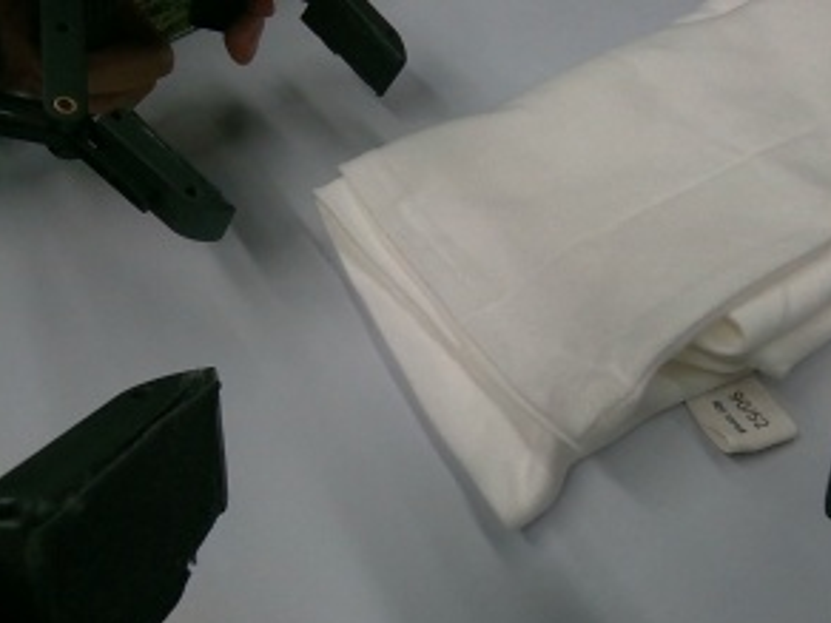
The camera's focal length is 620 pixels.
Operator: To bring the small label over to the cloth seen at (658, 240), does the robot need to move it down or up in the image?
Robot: up
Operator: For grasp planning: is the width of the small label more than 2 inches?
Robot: no
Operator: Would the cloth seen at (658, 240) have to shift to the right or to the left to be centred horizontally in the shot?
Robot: left
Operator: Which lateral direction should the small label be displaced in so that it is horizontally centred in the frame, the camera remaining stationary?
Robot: left
